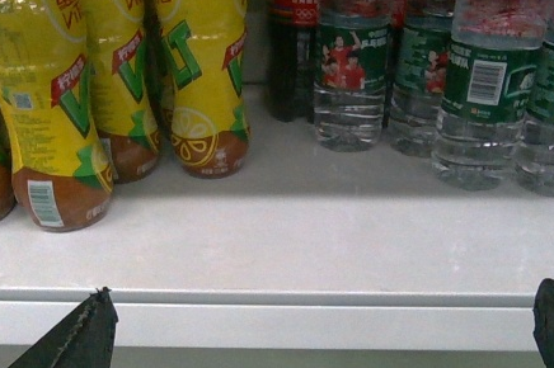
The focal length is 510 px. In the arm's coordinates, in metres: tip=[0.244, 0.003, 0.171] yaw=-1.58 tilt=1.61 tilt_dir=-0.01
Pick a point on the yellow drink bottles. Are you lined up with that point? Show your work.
Yellow drink bottles: pixel (50, 72)
Spot straight below the gripper: below the image
Error right in the image ≈ -0.141 m
Error up in the image ≈ 0.227 m
Image right, in the arm's axes = (cos(yaw), sin(yaw)) = (cos(-1.58), sin(-1.58)) = (-0.009, -1.000)
Image up, in the arm's axes = (-sin(yaw), cos(yaw)) = (1.000, -0.009)
Move = error right × image right + error up × image up = -0.141 × (-0.009, -1.000) + 0.227 × (1.000, -0.009) = (0.228, 0.139) m
New position = tip + move = (0.244, 0.003) + (0.228, 0.139) = (0.472, 0.142) m
Distance to move = √(0.228² + 0.139²) = 0.267 m
Lined up (within 0.02 m)? 0.267 ≥ 0.02, so no
